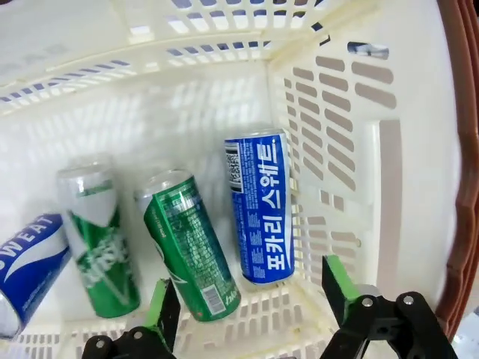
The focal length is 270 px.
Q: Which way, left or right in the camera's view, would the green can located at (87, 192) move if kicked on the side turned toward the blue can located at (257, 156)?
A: Left
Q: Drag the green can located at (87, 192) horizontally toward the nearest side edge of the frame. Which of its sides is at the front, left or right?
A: Left
